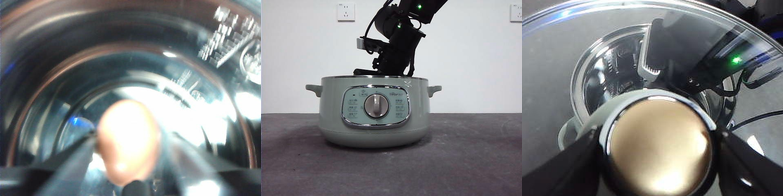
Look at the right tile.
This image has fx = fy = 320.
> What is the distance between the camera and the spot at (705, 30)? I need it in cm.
Roughly 21.6 centimeters
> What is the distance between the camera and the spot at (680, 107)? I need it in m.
Roughly 0.117 meters
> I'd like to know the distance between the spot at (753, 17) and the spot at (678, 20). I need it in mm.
Roughly 233 millimeters
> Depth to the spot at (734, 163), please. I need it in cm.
Roughly 10.0 centimeters
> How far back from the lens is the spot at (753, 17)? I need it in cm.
Roughly 41.0 centimeters
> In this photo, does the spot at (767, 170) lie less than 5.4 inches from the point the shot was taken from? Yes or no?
Yes
